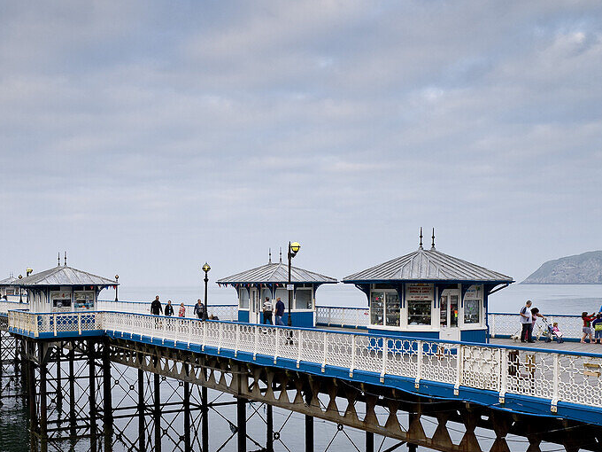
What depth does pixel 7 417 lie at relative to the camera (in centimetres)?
3929

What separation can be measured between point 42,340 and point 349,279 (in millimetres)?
14508

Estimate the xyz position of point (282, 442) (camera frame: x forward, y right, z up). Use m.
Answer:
(30.64, -0.85, -10.01)

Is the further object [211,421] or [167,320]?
[211,421]

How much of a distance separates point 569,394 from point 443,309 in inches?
234

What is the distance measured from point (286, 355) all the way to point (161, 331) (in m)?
7.08

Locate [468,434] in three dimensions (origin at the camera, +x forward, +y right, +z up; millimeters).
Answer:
(12973, 3199, -4002)

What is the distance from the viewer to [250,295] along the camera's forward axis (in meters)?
25.2

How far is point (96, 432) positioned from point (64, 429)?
1399 mm

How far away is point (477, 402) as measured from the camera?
12045 millimetres

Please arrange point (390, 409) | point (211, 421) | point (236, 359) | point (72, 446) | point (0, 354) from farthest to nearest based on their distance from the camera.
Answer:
point (0, 354), point (211, 421), point (72, 446), point (236, 359), point (390, 409)

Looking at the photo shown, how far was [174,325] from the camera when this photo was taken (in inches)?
839

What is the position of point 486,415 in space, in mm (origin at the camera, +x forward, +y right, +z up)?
(13181, 3584, -3678)

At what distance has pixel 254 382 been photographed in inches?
734

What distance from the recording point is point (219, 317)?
31.6 meters

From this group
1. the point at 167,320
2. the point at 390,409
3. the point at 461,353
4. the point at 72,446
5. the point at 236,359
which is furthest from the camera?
the point at 72,446

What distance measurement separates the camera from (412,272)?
16679 mm

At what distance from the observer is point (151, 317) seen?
2283 cm

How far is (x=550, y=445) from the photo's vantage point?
3468cm

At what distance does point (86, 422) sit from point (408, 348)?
92.2 feet

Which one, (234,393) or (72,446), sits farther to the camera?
(72,446)

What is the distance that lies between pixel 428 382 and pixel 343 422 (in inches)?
126

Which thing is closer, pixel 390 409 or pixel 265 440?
pixel 390 409
